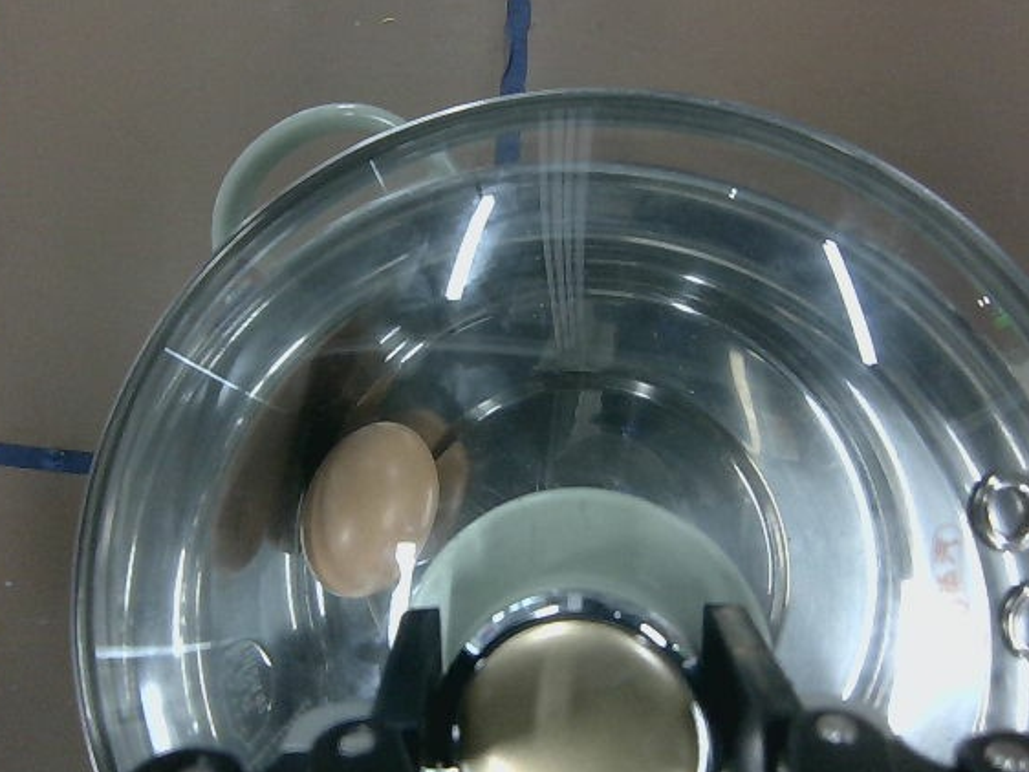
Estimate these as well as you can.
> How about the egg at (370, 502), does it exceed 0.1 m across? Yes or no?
no
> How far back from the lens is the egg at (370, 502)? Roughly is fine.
About 11 in from the camera.
